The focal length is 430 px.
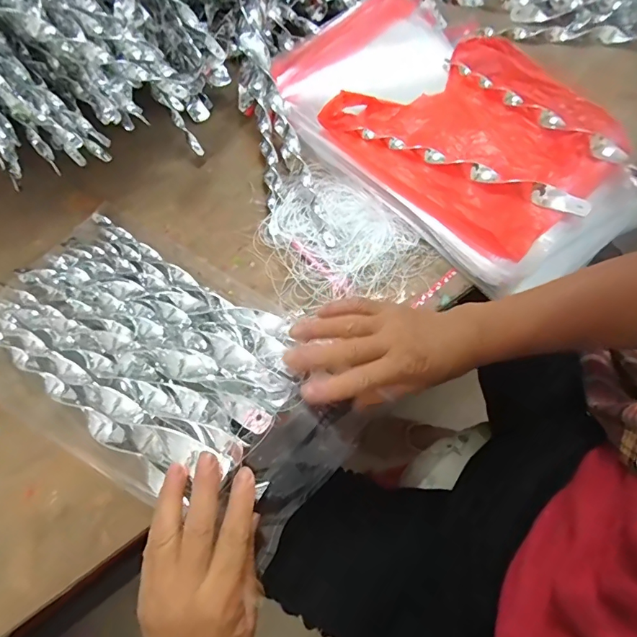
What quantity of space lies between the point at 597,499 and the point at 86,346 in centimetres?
41.4

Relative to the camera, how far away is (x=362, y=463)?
101.4cm

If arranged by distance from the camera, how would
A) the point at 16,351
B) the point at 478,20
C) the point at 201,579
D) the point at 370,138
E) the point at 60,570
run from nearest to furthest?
the point at 201,579, the point at 60,570, the point at 16,351, the point at 370,138, the point at 478,20

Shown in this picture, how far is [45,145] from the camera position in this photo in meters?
0.46

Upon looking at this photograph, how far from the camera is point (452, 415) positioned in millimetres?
1043

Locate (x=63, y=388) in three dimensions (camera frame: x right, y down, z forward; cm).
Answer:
(-21.8, 6.0, 37.1)

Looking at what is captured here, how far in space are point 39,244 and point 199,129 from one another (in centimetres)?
23.4

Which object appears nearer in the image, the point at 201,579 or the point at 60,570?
the point at 201,579

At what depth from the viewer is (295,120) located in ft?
1.74

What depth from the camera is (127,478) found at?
1.118 ft

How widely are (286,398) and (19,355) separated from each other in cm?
24.7

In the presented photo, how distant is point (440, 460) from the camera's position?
0.57 metres

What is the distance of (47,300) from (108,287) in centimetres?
6.3

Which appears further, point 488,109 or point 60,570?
point 488,109

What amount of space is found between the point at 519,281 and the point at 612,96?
49.4 centimetres

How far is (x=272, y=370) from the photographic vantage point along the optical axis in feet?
1.16

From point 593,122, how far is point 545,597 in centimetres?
50.3

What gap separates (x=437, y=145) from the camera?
1.698 ft

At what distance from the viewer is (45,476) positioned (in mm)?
349

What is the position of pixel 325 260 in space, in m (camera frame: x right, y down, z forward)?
(0.007, -0.060, 0.447)

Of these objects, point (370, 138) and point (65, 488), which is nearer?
point (65, 488)

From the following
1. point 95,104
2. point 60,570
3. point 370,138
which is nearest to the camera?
point 60,570

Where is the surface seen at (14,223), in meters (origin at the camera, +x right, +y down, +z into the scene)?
(-0.344, -0.108, 0.489)
